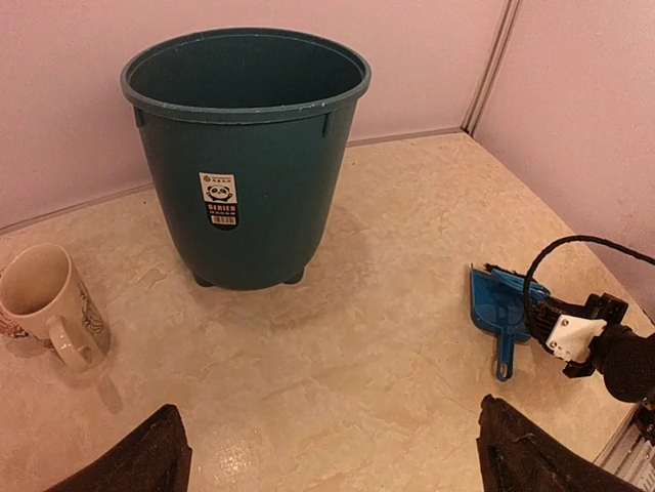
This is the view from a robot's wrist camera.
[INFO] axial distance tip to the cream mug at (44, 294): 20.3 cm
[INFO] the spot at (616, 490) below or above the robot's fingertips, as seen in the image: below
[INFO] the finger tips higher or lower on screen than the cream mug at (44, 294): lower
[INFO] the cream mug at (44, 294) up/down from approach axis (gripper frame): 10.3 cm down
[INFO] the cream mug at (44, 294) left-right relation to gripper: left
